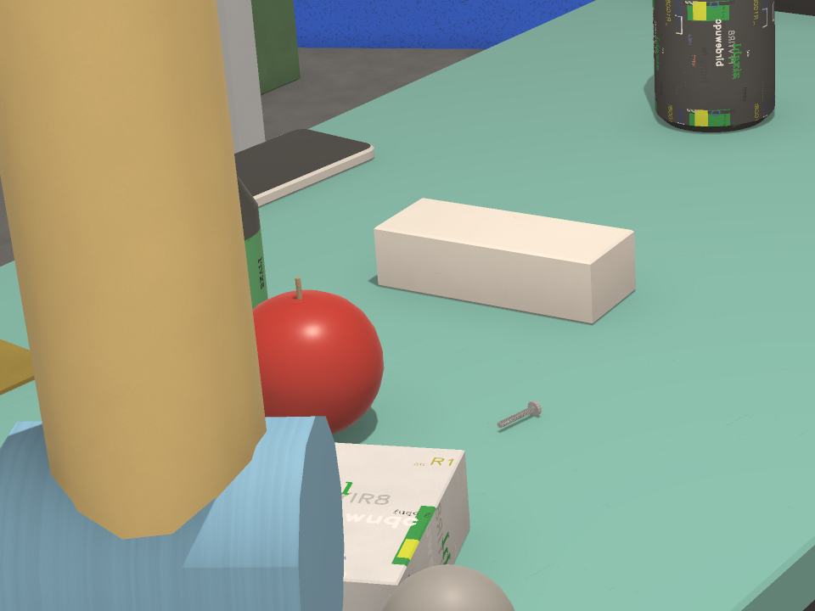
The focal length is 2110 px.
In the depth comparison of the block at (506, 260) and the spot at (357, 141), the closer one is the block at (506, 260).
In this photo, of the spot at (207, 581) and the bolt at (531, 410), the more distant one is the bolt at (531, 410).
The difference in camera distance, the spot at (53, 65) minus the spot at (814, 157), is -720 millimetres.
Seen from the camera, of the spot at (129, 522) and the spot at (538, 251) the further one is the spot at (538, 251).
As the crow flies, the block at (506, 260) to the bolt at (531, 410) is 129 millimetres.
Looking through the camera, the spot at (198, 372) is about 598 millimetres away.
